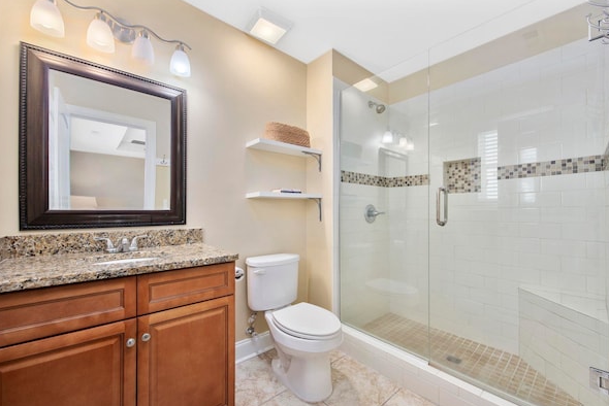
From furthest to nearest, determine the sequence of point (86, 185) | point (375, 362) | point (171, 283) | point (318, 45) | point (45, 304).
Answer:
point (318, 45) > point (375, 362) > point (86, 185) > point (171, 283) > point (45, 304)

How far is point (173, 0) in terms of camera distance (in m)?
1.66

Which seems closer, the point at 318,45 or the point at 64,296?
the point at 64,296

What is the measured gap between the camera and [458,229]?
2.13 metres

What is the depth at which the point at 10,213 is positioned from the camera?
1.18m

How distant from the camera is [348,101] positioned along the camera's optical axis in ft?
7.48

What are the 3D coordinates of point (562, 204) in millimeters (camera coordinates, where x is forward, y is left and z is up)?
(1697, -1726, -12)

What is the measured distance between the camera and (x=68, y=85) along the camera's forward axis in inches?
52.2

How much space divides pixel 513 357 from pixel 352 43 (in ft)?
8.46

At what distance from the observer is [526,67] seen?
187 centimetres

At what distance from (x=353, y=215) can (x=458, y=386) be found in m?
1.33

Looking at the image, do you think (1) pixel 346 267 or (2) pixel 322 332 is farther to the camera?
(1) pixel 346 267

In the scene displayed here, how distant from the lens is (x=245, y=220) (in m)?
1.92

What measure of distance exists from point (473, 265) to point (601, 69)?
1.45m

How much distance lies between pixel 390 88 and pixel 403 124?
0.40 meters

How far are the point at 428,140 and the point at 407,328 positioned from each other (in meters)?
1.65

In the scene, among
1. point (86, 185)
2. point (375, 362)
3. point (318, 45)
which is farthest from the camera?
point (318, 45)

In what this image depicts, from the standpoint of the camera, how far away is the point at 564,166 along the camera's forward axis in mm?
1718

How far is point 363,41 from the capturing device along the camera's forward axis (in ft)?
6.77

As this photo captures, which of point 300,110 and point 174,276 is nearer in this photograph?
point 174,276

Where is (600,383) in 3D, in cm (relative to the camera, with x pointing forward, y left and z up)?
(118, -141, -86)

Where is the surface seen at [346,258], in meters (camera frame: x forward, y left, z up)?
(2.20, -0.36, -0.48)

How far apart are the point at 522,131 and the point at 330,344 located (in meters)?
2.04
